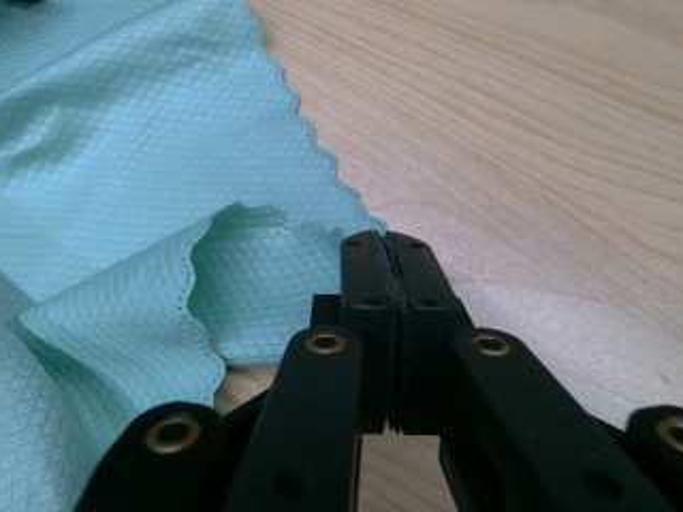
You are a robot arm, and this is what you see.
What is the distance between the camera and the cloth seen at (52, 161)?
14.7 cm
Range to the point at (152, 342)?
12.1 cm
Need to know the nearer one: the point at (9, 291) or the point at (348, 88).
the point at (9, 291)
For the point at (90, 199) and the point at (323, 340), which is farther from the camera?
the point at (90, 199)
